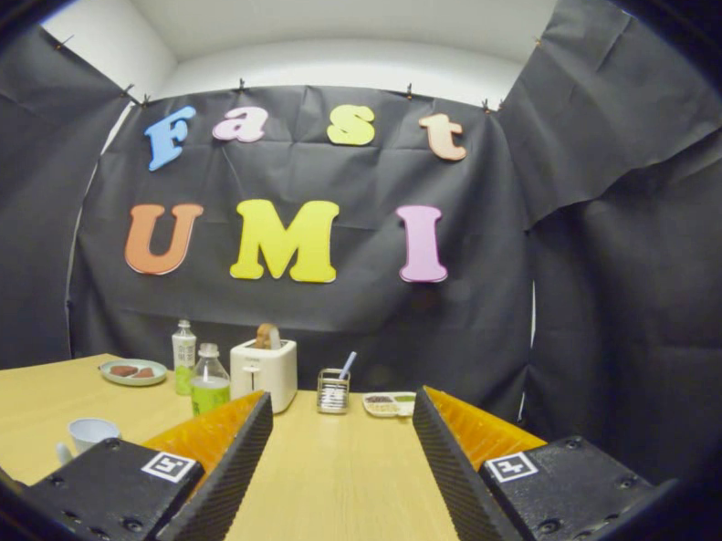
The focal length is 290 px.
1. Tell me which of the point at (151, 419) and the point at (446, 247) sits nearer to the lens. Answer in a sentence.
The closer one is the point at (151, 419).
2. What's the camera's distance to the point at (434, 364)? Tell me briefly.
Somewhere near 85.8 cm.
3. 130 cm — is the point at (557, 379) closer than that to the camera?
yes
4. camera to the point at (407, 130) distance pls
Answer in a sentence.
It's about 104.2 cm away.
